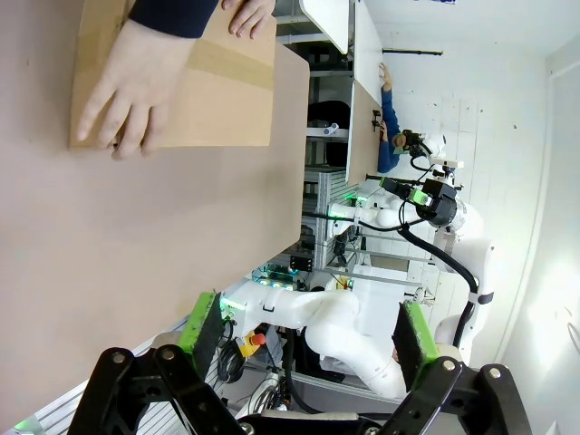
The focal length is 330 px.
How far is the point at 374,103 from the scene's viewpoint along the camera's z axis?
7.192 feet

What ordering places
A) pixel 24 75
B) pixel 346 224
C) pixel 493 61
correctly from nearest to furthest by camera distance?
1. pixel 24 75
2. pixel 346 224
3. pixel 493 61

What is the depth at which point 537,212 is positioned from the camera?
2552mm

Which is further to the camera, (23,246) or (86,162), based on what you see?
(86,162)

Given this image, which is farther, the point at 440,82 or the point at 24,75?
the point at 440,82

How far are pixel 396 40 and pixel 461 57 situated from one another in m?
0.65

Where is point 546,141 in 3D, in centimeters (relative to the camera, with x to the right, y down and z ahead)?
(243.2, -76.5, 238.7)

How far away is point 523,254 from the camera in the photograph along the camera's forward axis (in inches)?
105.14

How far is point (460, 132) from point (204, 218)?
2.88m

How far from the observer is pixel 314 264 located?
1949mm

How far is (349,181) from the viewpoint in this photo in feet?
5.64

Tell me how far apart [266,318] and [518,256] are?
2.93 m

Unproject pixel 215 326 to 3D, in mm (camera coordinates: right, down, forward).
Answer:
(-31, 43, 130)

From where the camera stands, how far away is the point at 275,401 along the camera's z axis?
1137 millimetres

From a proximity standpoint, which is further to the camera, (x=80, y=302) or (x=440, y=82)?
(x=440, y=82)

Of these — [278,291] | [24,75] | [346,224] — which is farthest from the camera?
[346,224]

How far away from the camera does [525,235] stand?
8.638 feet

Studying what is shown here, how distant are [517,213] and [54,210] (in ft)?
11.09

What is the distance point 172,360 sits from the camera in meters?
0.09

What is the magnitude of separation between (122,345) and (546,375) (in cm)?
309.7

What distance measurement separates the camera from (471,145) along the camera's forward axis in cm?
271.5

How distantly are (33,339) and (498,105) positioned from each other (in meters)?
3.42

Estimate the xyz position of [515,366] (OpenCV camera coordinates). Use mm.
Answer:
(2284, 1467, 2554)
